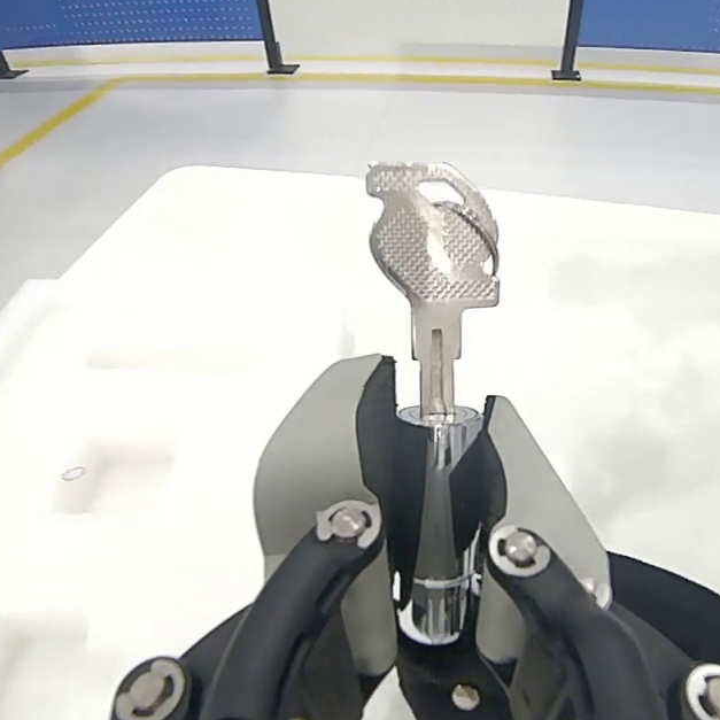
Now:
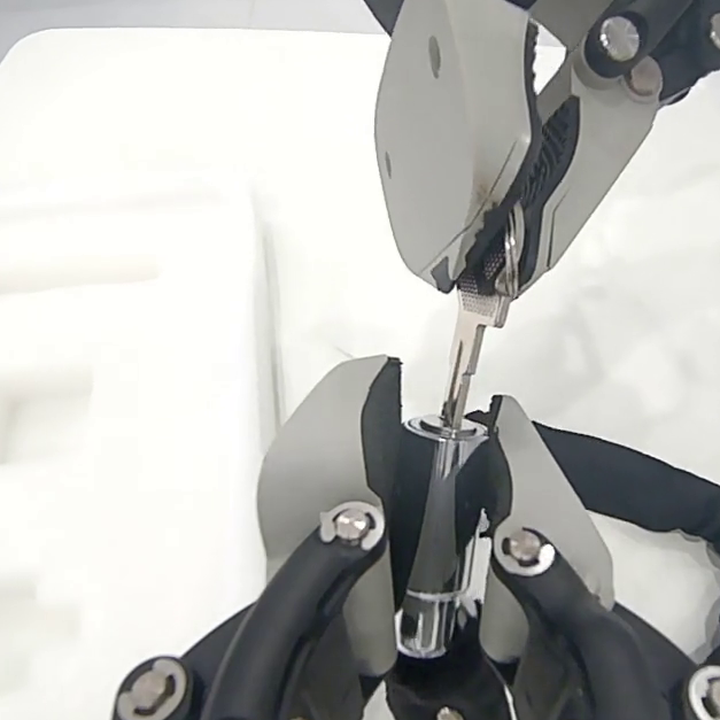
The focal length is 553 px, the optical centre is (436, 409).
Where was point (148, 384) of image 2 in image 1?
[222, 458]
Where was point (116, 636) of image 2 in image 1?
hidden
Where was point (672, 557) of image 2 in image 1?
hidden
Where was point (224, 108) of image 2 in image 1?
[327, 238]
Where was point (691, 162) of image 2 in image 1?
out of view
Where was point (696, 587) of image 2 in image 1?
out of view
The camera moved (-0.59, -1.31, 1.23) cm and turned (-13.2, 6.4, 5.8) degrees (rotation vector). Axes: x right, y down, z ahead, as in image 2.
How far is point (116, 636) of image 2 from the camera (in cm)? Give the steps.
Same point in image 1: hidden, so can't triangulate
Estimated depth ≈ 19.1 cm
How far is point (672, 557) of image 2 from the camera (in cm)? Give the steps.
Same point in image 1: hidden, so can't triangulate
Estimated depth ≈ 25.5 cm
